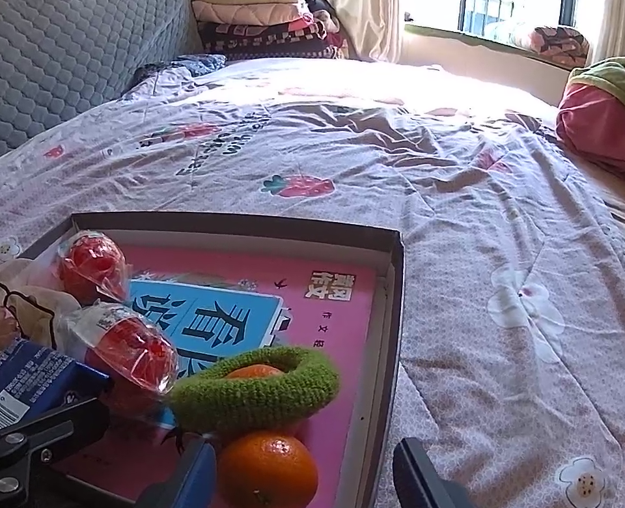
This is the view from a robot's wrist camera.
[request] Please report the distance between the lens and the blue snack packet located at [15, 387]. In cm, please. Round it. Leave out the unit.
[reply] 12
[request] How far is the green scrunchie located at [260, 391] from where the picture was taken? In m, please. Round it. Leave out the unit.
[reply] 0.14
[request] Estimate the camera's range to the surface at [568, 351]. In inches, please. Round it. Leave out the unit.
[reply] 9
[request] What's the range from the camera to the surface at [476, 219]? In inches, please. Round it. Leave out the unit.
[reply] 15
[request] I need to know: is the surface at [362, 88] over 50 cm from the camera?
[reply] Yes.
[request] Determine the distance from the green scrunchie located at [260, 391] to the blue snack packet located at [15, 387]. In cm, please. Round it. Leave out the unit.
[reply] 10
